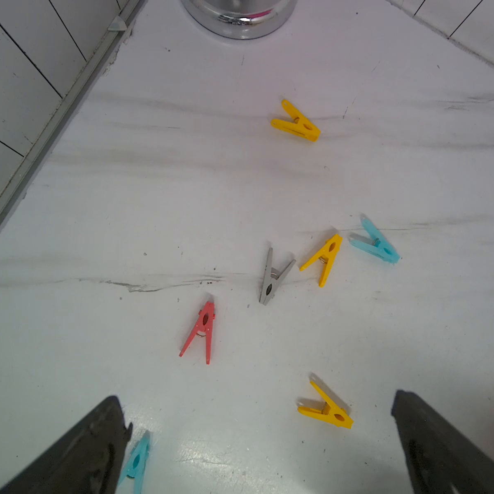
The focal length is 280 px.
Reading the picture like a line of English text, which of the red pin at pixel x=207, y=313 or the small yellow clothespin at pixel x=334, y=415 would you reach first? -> the red pin
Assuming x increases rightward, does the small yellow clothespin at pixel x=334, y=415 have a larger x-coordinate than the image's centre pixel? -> yes
